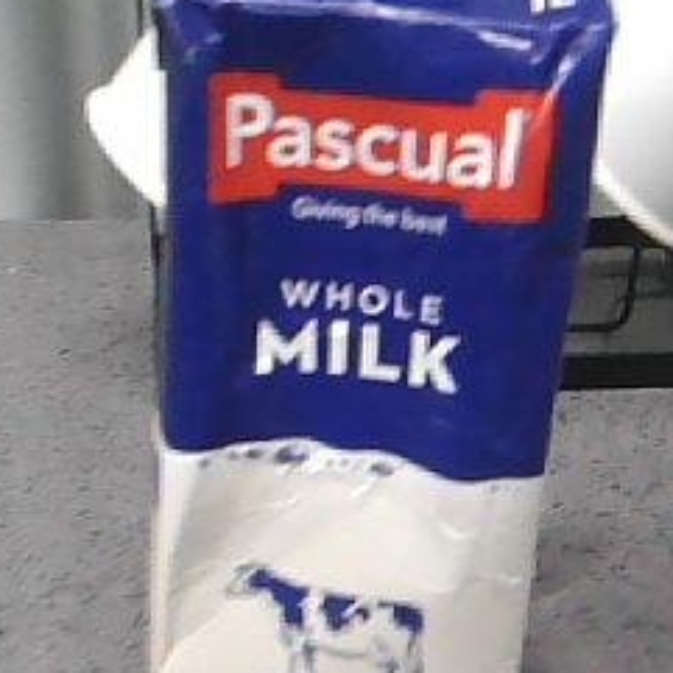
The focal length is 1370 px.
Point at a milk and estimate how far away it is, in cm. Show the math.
Location: (378, 138)
Opposite edges: (162, 371), (555, 387)
Size in pixels = √((555 - 162)² + (387 - 371)²) = 393 px
True size ≈ 6.7 cm
Distance from the camera = focal length · true size / size in pixels = 1370 · 6.7 / 393 = 23.4 cm
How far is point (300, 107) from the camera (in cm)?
21.4
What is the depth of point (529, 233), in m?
0.22
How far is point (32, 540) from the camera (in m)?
0.42
